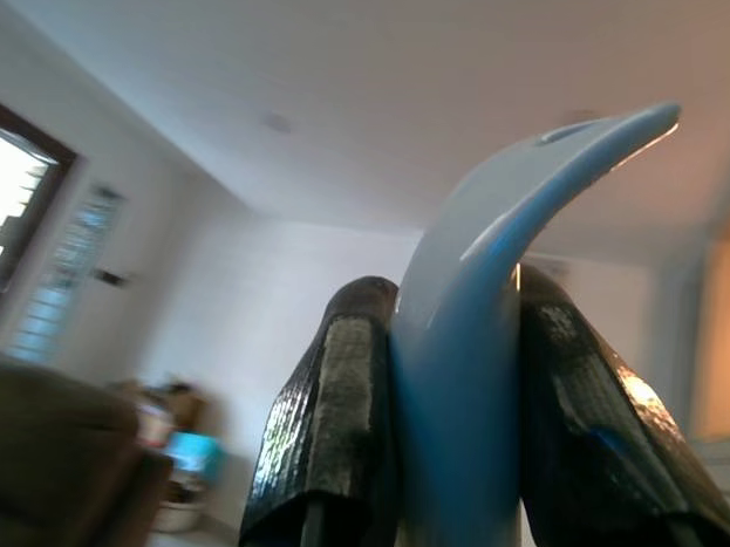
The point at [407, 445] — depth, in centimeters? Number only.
6.3
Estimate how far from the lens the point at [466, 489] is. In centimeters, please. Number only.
6.8
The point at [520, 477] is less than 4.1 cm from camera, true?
no
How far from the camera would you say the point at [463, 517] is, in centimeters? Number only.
6.8
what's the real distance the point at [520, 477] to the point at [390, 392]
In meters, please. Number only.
0.026
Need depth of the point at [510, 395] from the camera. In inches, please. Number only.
2.7
